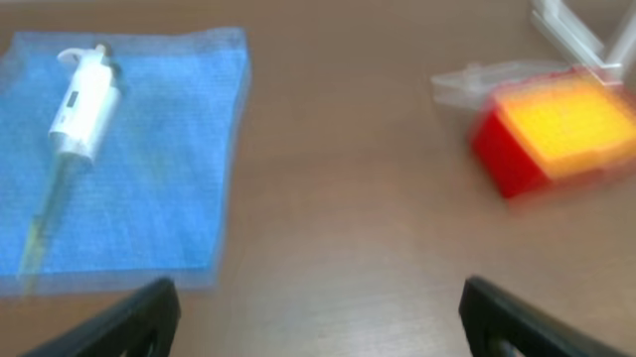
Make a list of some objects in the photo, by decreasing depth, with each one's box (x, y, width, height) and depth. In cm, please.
1. clear plastic piece: [431, 60, 139, 50]; 38.4 cm
2. white plastic part: [50, 46, 70, 116]; 30.8 cm
3. blue cloth: [0, 28, 249, 267]; 29.1 cm
4. red and yellow box: [471, 70, 165, 127]; 27.4 cm

